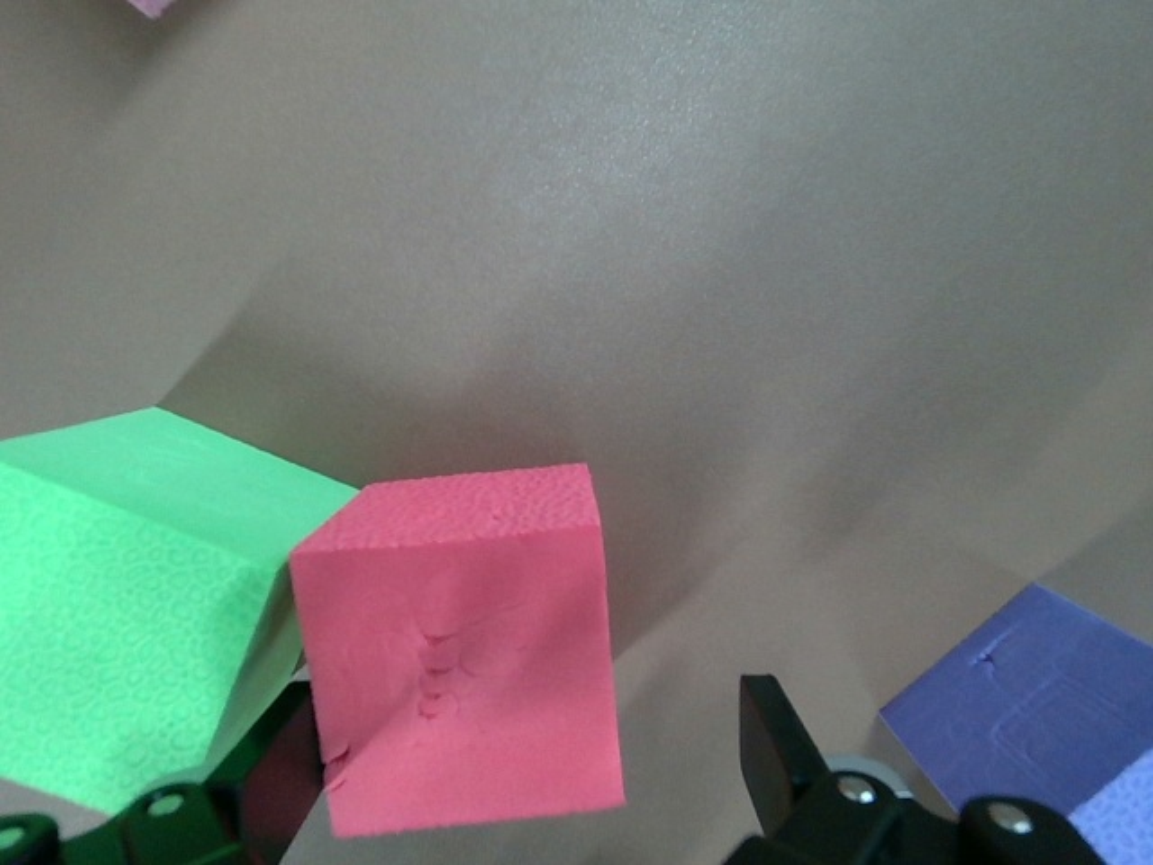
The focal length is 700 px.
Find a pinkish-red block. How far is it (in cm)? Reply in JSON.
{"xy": [454, 608], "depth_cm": 13.4}
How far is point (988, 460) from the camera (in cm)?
19.3
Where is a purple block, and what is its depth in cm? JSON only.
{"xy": [1034, 710], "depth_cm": 17.0}
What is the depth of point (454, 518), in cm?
14.8
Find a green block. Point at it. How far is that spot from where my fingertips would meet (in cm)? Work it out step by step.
Where the fingertips would meet: pixel (534, 689), depth ~ 16.4 cm
Green block: pixel (150, 530), depth ~ 12.8 cm
Ahead = object depth - fingertip depth = 12.8 - 16.4 = -3.6 cm
Right of the fingertips ~ -6.9 cm
Down from the fingertips ~ -4.2 cm
Distance = sqrt(ahead**2 + right**2 + down**2) = sqrt((-3.6)**2 + (-6.9)**2 + (-4.2)**2) = 8.8 cm
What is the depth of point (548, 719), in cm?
13.8
